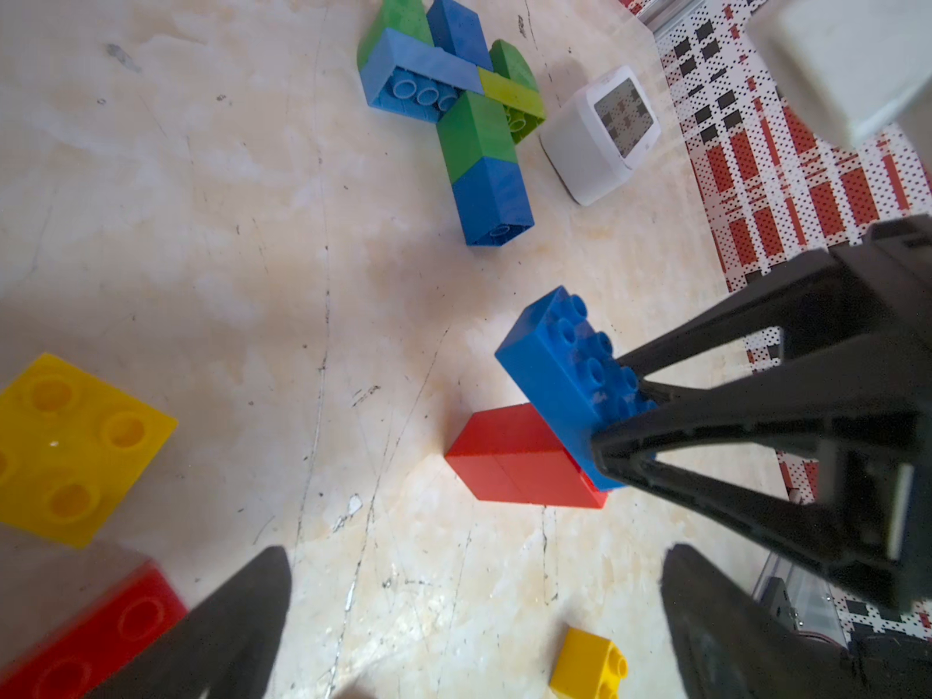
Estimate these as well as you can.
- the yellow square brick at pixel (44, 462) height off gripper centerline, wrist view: up 0.03 m
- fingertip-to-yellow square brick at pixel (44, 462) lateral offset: left 0.10 m
